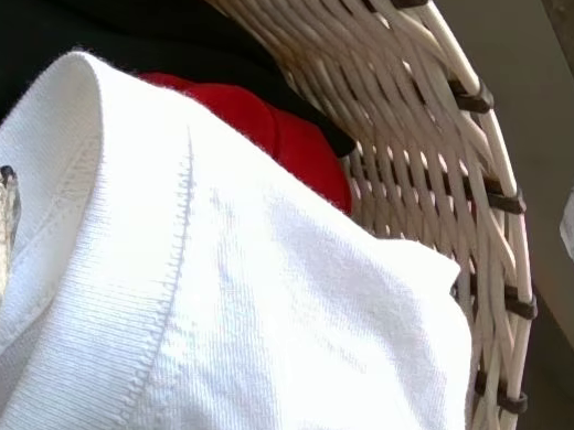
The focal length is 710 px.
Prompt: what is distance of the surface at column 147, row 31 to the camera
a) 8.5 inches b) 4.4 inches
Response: a)

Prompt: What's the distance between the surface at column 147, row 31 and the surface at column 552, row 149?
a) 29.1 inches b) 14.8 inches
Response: b)

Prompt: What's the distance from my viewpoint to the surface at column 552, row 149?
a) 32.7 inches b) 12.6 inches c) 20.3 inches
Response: c)

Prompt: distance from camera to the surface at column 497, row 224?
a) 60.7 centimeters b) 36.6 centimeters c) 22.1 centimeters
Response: c)

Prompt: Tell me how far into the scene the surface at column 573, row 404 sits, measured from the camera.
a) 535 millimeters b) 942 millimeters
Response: b)

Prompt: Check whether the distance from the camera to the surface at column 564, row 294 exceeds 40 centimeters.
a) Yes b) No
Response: a)

